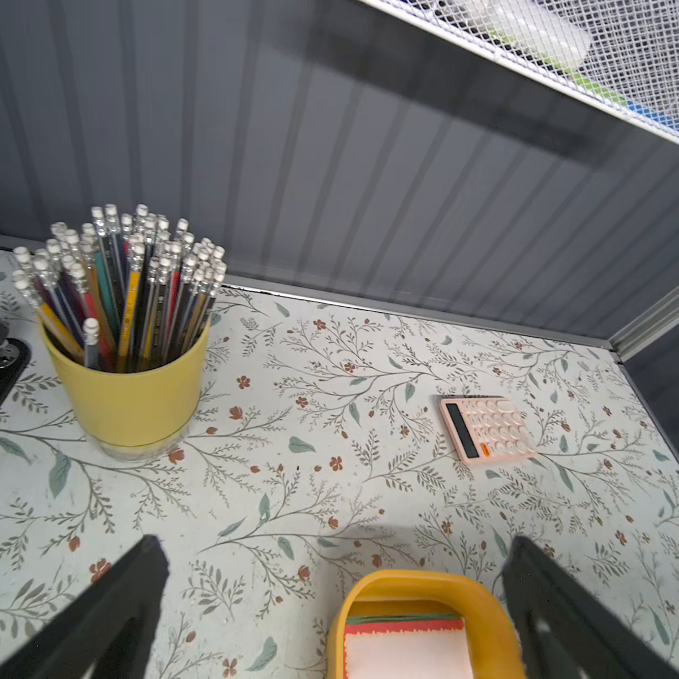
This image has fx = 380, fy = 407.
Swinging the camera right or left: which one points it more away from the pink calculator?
left
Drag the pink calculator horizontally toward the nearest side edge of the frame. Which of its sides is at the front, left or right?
right
